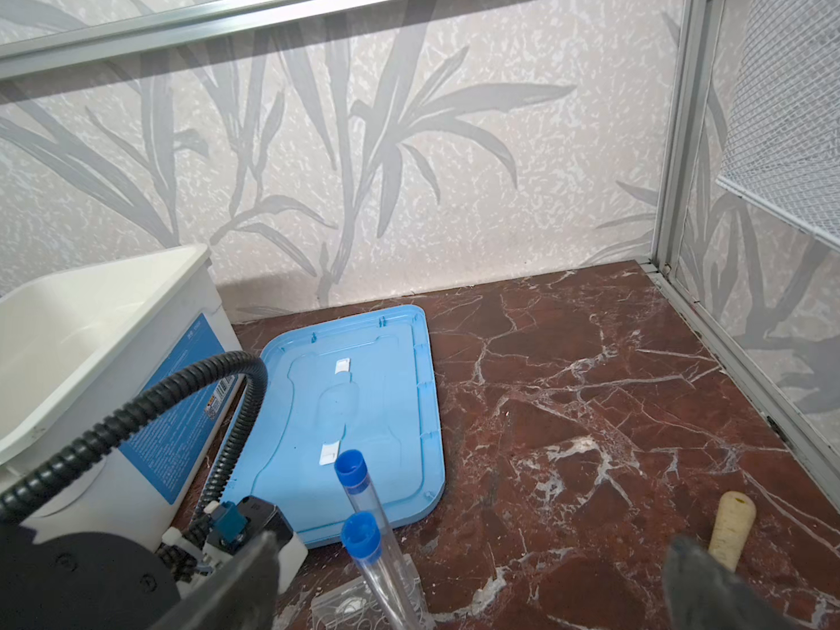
Scanning the photo from right to left, which object comes up first: the blue label at [163, 450] or the cap at [361, 535]? The cap
Splitting the photo into two halves along a vertical line through the gripper, is the cap at [361, 535] found in the left or right part? Left
If the camera image were accidentally flipped horizontally once, which side of the gripper would the lid at [349, 395] be on, right or left? Right
Supposing the image were spun a quarter turn twice, would the blue label at [163, 450] lie to the right or left of the lid at [349, 395]? Right
Stretching a string straight from the camera to each, which of the lid at [349, 395] or the cap at [361, 535] needs more string? The lid
Compared with the cap at [361, 535], does the blue label at [163, 450] need the focus ring turned more toward minimum focus? No
